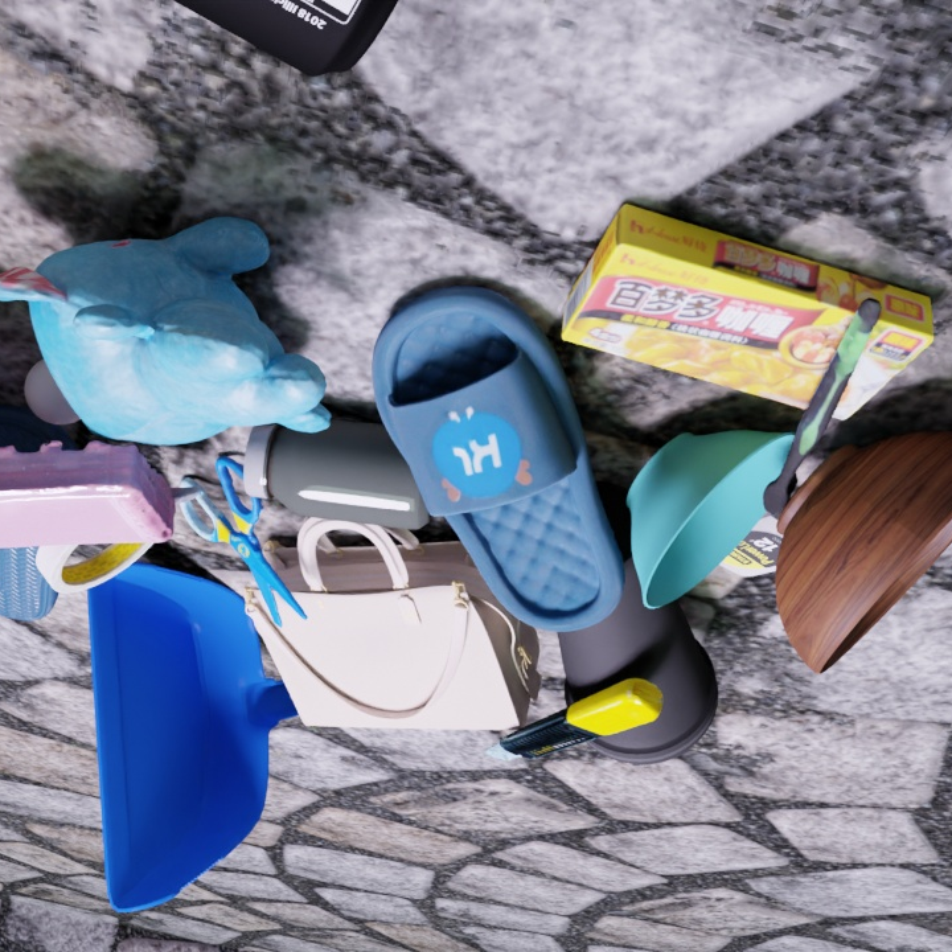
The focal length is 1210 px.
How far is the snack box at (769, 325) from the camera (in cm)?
56.4
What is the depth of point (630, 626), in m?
0.73
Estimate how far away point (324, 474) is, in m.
0.68
